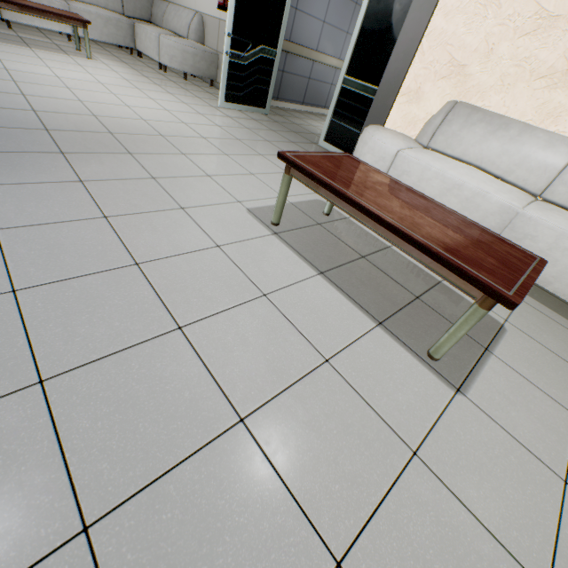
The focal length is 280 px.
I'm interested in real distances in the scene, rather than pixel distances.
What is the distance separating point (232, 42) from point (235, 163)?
2.72m

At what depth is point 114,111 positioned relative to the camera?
329cm

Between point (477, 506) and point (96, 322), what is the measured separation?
1656 millimetres

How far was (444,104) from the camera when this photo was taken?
3.23 m

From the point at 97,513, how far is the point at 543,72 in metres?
4.29

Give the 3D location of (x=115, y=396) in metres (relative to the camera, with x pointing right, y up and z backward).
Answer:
(-0.60, -0.40, -1.01)

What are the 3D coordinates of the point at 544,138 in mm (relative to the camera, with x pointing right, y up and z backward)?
(2384, 1328, -2600)

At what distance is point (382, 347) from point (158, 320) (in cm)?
115

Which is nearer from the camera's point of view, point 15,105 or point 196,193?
point 196,193

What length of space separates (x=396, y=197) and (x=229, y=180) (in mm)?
1550

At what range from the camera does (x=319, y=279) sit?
1.86 meters

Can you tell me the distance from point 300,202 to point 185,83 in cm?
478

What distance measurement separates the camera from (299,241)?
2.15 m

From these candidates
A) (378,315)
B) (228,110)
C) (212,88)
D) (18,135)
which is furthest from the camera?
(212,88)

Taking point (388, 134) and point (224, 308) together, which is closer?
point (224, 308)

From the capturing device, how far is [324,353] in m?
1.40

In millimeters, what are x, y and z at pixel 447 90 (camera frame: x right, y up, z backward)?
(1828, 2164, -3170)

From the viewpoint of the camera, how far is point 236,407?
1092mm

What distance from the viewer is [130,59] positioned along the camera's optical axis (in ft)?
19.9

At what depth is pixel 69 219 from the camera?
5.45 feet

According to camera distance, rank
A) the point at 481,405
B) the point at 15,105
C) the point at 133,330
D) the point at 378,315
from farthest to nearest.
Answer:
the point at 15,105, the point at 378,315, the point at 481,405, the point at 133,330

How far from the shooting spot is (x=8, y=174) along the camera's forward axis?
1.84 m

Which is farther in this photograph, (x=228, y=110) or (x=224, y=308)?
(x=228, y=110)
